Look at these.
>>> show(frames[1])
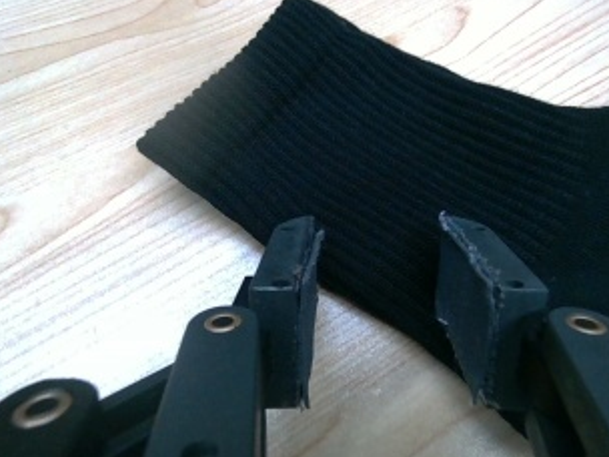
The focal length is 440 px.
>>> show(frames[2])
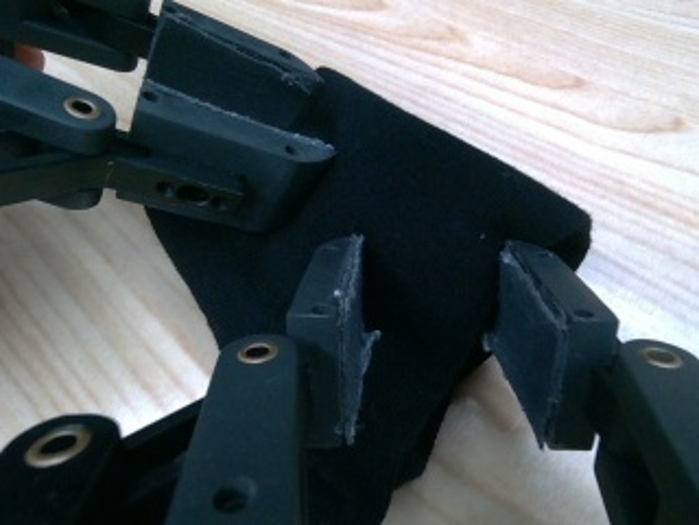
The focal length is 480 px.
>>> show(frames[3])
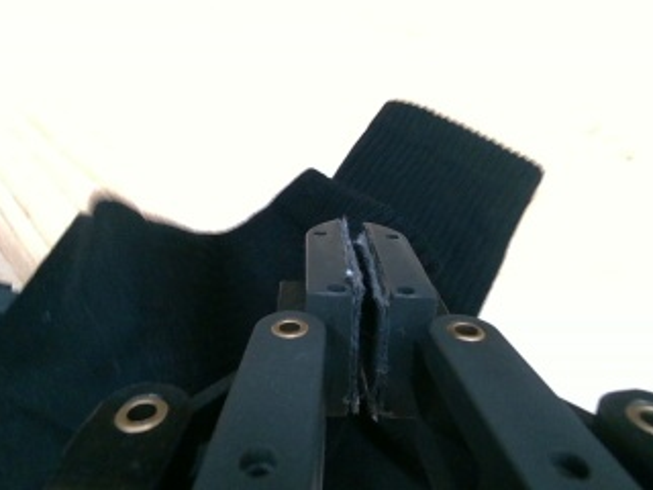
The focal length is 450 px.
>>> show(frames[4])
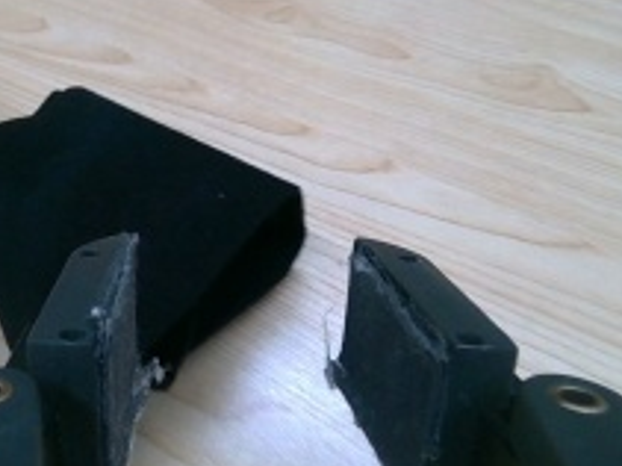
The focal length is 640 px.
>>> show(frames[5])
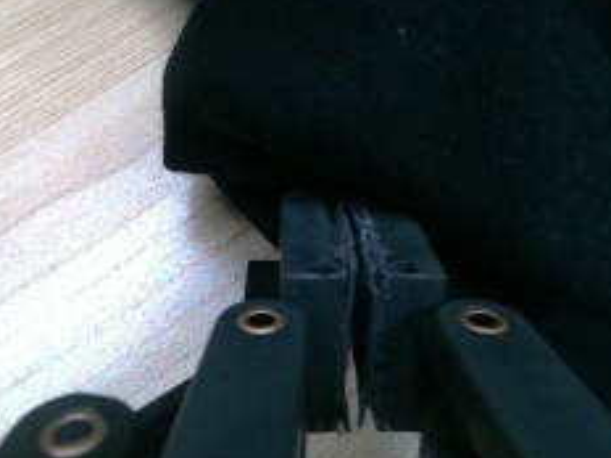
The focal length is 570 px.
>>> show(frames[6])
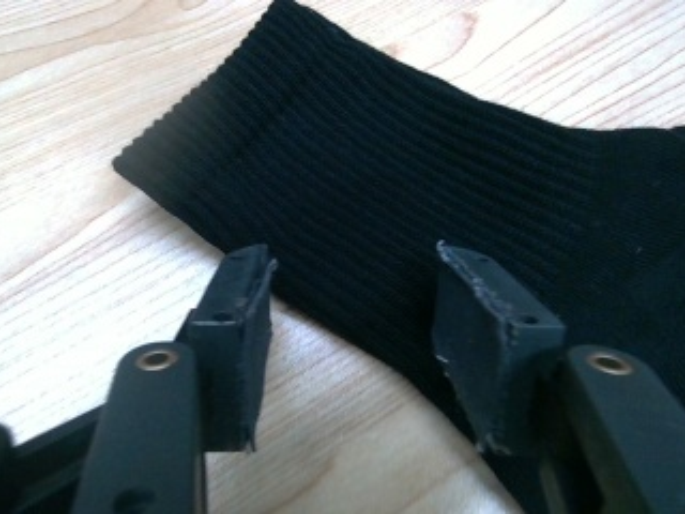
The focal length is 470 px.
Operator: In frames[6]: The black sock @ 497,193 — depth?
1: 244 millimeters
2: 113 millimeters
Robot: 2
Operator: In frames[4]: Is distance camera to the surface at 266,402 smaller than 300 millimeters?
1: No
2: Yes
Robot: 2
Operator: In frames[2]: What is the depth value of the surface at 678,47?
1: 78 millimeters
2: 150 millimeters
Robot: 2
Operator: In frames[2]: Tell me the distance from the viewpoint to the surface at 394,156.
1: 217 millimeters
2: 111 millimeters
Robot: 2
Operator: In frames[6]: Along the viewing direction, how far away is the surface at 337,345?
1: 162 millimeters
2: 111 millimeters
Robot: 2
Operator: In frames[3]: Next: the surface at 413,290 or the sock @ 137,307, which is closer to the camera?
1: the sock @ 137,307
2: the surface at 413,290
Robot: 2
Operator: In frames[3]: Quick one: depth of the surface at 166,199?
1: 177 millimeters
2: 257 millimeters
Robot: 1
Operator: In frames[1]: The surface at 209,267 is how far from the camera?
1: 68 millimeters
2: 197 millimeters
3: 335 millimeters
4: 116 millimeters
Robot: 4
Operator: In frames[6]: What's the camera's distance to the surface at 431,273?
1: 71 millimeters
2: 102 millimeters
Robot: 2
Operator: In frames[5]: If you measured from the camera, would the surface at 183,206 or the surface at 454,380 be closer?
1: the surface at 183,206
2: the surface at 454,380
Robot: 2
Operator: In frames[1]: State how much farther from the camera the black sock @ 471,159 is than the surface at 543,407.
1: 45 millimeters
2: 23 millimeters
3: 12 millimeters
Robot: 1
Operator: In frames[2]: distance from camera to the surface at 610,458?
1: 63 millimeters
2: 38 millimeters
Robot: 1
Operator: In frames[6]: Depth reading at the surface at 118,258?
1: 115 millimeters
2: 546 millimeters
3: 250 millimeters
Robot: 1
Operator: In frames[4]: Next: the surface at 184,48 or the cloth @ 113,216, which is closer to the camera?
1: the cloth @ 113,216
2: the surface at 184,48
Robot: 1
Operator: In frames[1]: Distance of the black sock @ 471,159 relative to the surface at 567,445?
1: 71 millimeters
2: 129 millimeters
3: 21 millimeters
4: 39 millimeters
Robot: 1
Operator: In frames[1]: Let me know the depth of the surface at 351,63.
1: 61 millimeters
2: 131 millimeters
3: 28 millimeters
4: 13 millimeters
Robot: 2
